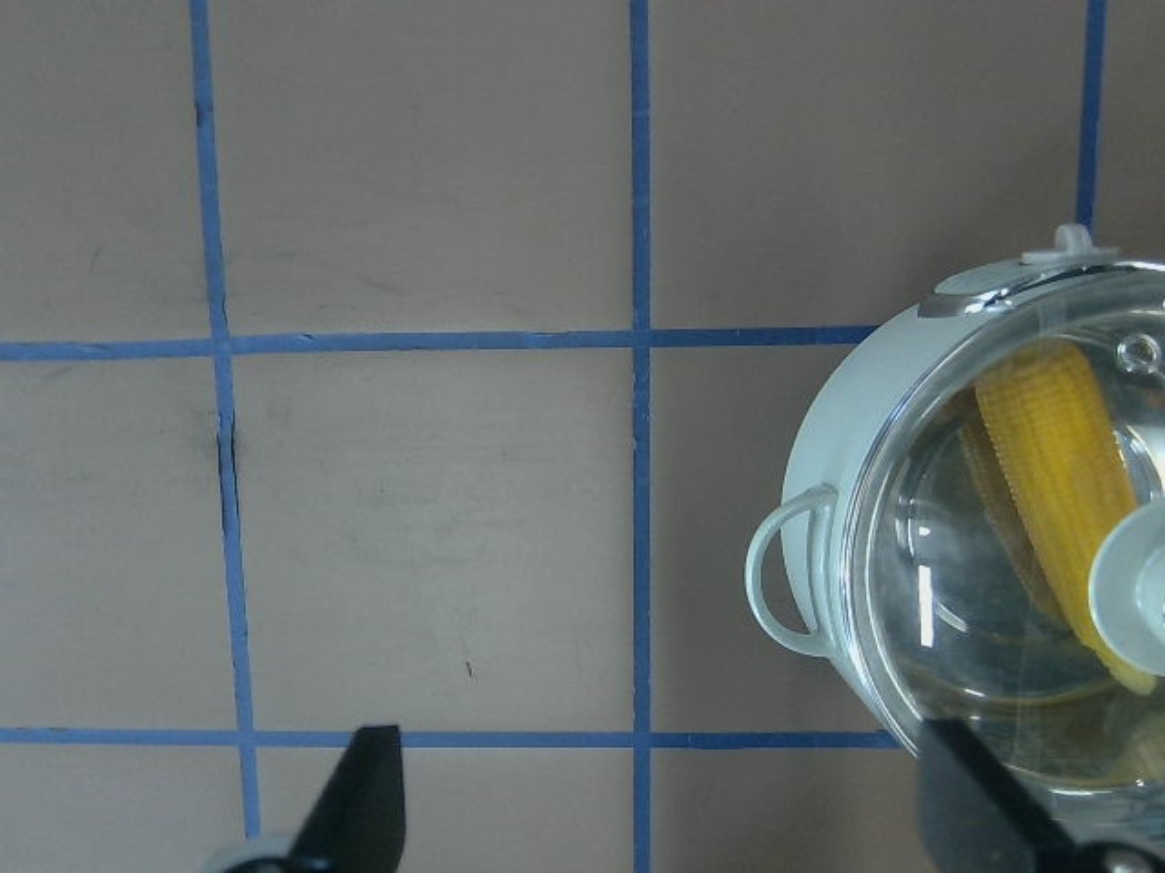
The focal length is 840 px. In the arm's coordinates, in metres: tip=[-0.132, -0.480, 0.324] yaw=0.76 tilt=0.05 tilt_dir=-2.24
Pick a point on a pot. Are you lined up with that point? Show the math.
Pot: at (850, 477)
Going straight down, the gripper lands at: (635, 475)
Offset right in the picture: about 0.087 m
Offset up in the picture: about 0.019 m
Picture right, in the arm's axes = (cos(yaw), sin(yaw)) = (cos(0.76), sin(0.76)) = (0.725, 0.689)
Picture up, in the arm's axes = (-sin(yaw), cos(yaw)) = (-0.689, 0.725)
Move = offset right * picture right + offset up * picture up = 0.087 * (0.725, 0.689) + 0.019 * (-0.689, 0.725) = (0.050, 0.074) m
Target = tip + move = (-0.132, -0.480) + (0.050, 0.074) = (-0.082, -0.406) m
Length of the move = sqrt(0.050^2 + 0.074^2) = 0.089 m
Lined up (within 0.02 m)? 0.089 >= 0.02, so no
